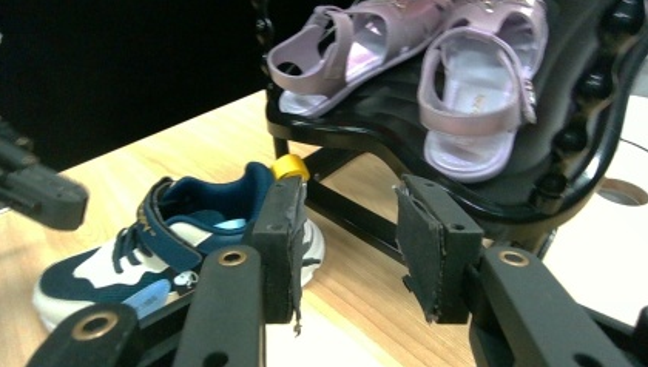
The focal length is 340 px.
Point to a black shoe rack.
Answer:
[383,114]

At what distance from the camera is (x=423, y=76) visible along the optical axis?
0.705 feet

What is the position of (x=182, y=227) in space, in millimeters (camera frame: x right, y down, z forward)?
(-96, 30, 226)

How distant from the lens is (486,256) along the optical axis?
6.9 centimetres

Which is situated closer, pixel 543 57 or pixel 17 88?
pixel 543 57

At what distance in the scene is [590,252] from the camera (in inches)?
11.62

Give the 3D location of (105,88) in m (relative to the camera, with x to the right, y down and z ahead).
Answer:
(-0.603, -0.262, 0.914)

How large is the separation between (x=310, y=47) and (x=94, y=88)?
86.0cm

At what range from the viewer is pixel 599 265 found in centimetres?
28.3

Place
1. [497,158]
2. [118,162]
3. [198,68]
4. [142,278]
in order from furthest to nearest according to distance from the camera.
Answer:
1. [198,68]
2. [118,162]
3. [142,278]
4. [497,158]

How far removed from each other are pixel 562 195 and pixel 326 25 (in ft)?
0.716

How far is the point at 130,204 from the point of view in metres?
0.389

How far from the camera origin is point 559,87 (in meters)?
0.235

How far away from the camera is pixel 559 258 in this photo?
0.959 feet

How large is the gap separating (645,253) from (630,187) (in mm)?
103

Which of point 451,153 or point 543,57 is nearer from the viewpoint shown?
point 451,153

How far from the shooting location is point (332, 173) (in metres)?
0.411

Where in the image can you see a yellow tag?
(287, 165)

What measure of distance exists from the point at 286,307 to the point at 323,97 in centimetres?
24.2
